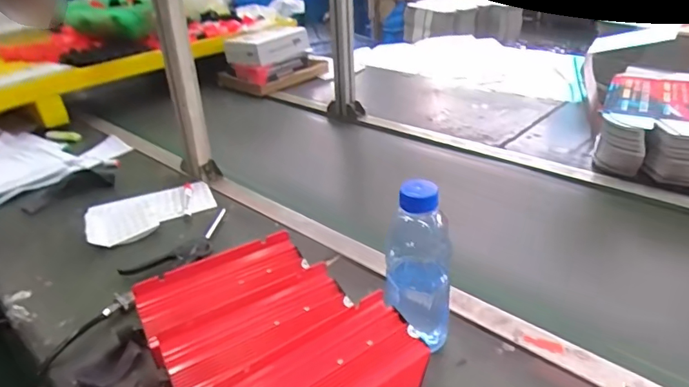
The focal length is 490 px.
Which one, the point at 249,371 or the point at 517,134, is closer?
the point at 249,371

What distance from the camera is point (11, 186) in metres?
0.901

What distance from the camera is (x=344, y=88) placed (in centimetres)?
118.9

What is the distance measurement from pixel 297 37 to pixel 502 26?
124.8cm

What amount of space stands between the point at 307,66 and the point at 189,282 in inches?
43.81

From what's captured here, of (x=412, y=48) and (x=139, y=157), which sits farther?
(x=412, y=48)

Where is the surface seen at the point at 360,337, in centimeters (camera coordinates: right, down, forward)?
(1.4, 12.3, 42.1)

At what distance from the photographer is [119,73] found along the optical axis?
49.09 inches

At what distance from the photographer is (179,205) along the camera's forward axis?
2.893ft

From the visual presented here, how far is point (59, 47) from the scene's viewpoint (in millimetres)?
1464

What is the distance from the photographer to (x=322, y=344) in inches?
16.24

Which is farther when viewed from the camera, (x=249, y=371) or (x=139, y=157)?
(x=139, y=157)

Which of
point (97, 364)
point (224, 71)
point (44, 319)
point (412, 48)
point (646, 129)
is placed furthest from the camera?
point (412, 48)

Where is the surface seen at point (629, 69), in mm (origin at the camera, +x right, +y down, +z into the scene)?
(632, -274, 1092)

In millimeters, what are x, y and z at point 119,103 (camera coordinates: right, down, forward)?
(-582, -232, 1271)

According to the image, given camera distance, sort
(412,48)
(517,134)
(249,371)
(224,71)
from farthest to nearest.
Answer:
(412,48) → (224,71) → (517,134) → (249,371)

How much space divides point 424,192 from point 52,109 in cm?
105.7

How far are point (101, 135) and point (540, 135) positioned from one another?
1.021 m

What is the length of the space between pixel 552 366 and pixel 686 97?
0.656 metres

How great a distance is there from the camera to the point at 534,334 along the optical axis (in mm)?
588

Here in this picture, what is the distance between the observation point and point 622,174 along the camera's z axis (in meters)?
0.870

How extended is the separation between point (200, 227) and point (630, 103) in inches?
31.77

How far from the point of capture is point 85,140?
3.798ft
